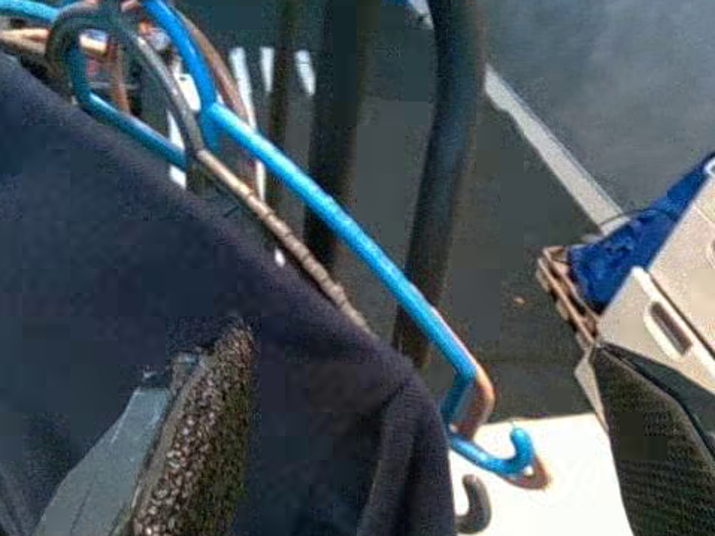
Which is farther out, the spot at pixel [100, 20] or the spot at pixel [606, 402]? The spot at pixel [100, 20].
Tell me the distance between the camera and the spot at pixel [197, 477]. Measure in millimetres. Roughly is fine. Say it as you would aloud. Seventy-seven millimetres.
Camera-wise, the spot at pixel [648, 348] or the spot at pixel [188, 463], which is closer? The spot at pixel [188, 463].
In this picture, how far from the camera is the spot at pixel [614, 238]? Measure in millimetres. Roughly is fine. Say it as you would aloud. One thousand two hundred thirteen millimetres.
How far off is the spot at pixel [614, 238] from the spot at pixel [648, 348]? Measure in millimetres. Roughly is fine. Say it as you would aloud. Three hundred eighteen millimetres.
